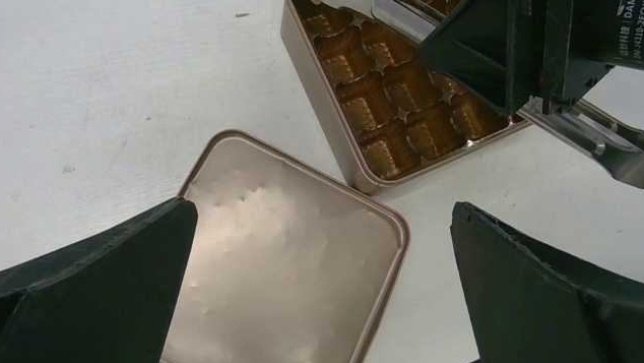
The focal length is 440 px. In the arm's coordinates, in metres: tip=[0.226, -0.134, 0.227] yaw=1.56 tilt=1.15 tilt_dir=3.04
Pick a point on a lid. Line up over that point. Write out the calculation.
Lid: at (301, 245)
Spot straight below the gripper: (277, 247)
Offset right in the picture ≈ 0.019 m
Offset up in the picture ≈ 0.002 m
Picture right, in the arm's axes = (cos(yaw), sin(yaw)) = (cos(1.56), sin(1.56)) = (0.011, 1.000)
Picture up, in the arm's axes = (-sin(yaw), cos(yaw)) = (-1.000, 0.011)
Move = offset right × picture right + offset up × picture up = 0.019 × (0.011, 1.000) + 0.002 × (-1.000, 0.011) = (-0.002, 0.019) m
New position = tip + move = (0.226, -0.134) + (-0.002, 0.019) = (0.224, -0.115) m
Distance to move = √((-0.002)² + 0.019²) = 0.019 m
Lined up before the move (within 0.02 m)? 0.019 < 0.02, so yes
